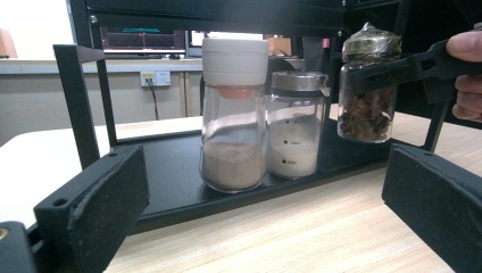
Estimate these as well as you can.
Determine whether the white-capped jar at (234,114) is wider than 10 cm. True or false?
false

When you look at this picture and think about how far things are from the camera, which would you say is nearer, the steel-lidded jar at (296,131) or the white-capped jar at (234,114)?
Should be the white-capped jar.

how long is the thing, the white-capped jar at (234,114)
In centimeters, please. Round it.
around 16 cm

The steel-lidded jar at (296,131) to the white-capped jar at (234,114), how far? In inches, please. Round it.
I'd say 3 in.

